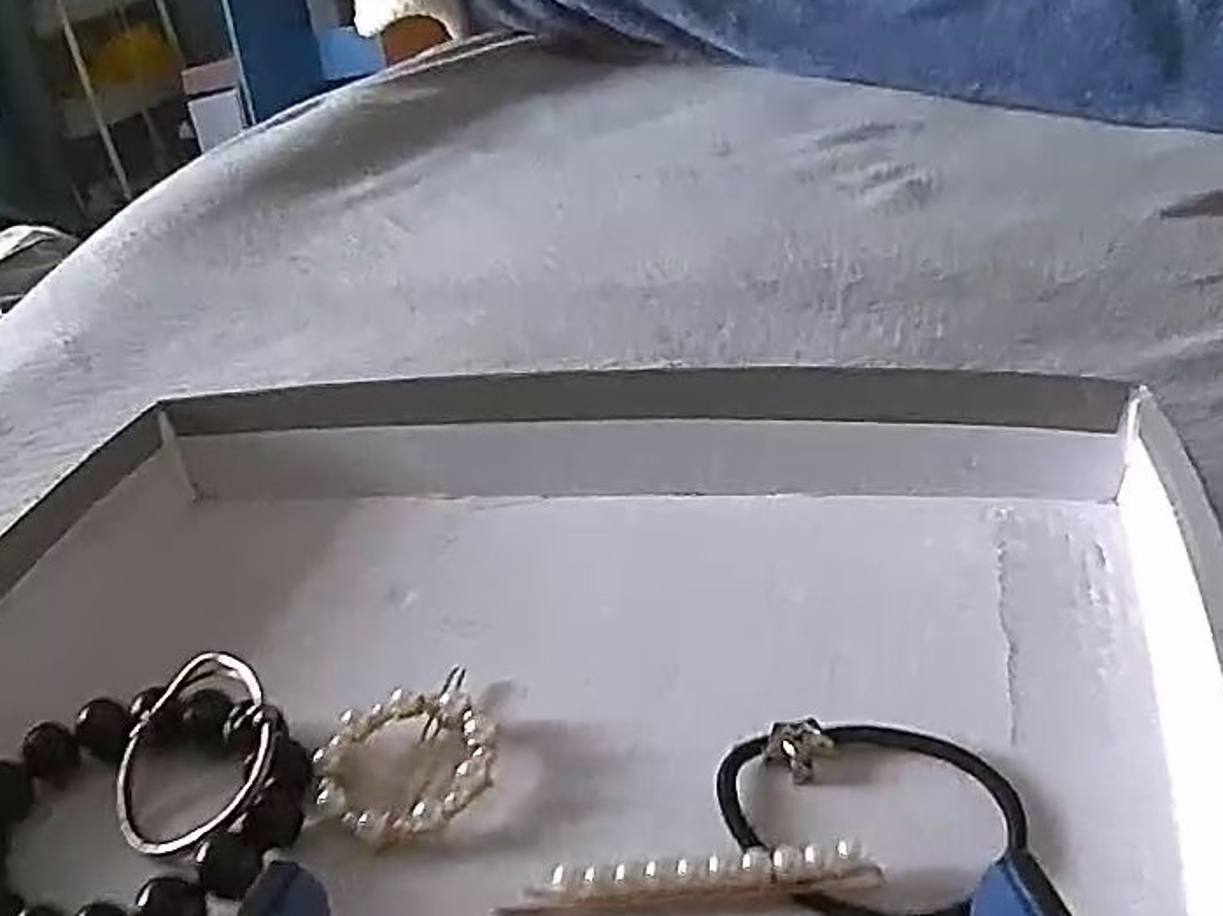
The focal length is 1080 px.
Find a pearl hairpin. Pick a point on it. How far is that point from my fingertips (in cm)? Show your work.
Where the fingertips would meet: at (649, 905), depth ≈ 12.9 cm
Pearl hairpin: at (736, 878), depth ≈ 18.2 cm
Ahead = object depth - fingertip depth = 18.2 - 12.9 = 5.3 cm
Right of the fingertips ≈ 1.6 cm
Down from the fingertips ≈ 1.0 cm
Distance = sqrt(ahead^2 + right^2 + down^2) = sqrt(5.3^2 + 1.6^2 + 1.0^2) = 5.6 cm
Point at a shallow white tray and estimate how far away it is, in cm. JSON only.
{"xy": [668, 561], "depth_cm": 26.8}
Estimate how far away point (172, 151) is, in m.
1.920
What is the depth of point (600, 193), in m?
0.552
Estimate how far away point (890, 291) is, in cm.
40.2
